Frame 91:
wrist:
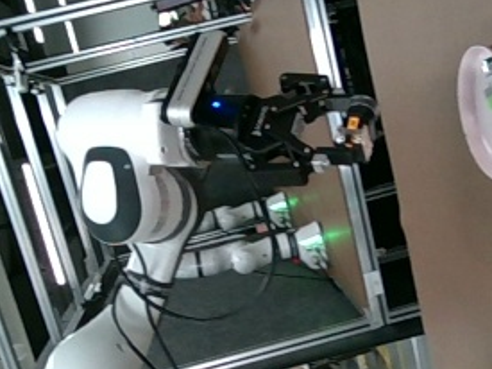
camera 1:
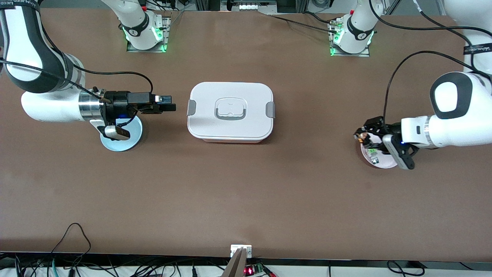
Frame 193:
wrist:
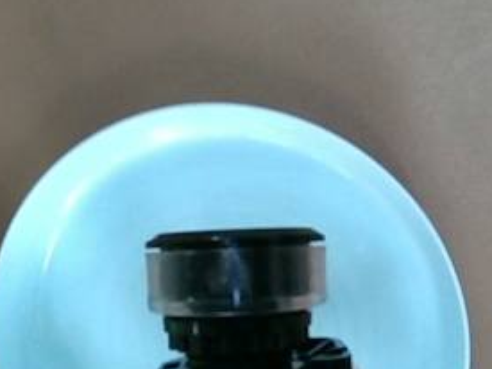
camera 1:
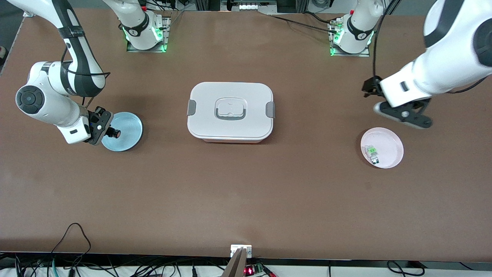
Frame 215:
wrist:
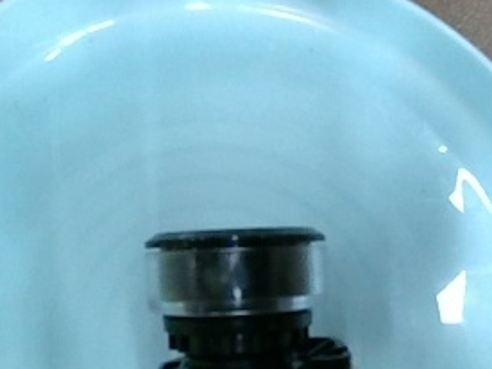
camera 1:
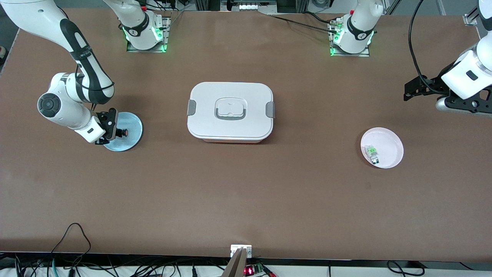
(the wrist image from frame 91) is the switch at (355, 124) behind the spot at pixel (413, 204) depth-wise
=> nope
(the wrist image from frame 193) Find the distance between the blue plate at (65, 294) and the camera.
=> approximately 0.279 m
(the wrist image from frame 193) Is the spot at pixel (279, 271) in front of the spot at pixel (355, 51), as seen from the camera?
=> yep
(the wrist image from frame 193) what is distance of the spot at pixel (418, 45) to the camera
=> approximately 0.247 m
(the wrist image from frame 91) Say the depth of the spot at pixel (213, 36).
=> approximately 0.721 m
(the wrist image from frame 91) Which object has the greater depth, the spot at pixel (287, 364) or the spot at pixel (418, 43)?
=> the spot at pixel (287, 364)
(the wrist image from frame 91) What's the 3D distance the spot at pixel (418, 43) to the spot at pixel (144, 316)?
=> approximately 0.712 m
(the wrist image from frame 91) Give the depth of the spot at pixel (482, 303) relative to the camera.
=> approximately 1.159 m
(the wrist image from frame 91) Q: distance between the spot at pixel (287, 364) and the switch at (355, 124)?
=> approximately 1.678 m
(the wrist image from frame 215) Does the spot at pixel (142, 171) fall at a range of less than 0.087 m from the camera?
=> nope
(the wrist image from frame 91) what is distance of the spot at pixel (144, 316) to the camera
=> approximately 0.767 m
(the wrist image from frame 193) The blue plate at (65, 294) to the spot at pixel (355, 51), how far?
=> approximately 0.146 m
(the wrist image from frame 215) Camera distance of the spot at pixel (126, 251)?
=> approximately 0.170 m
